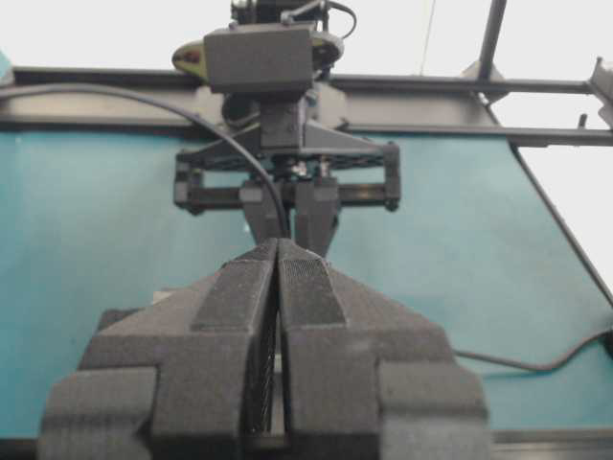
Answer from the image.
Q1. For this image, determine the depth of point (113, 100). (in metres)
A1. 0.846 metres.

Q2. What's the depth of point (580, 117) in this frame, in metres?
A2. 0.851 metres.

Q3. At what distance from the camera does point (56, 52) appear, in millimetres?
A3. 1542 millimetres.

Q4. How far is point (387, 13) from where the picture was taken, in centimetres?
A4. 161.1 centimetres.

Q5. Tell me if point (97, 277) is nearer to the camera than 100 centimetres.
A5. Yes.

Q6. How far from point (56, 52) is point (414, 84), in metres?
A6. 1.029 metres.

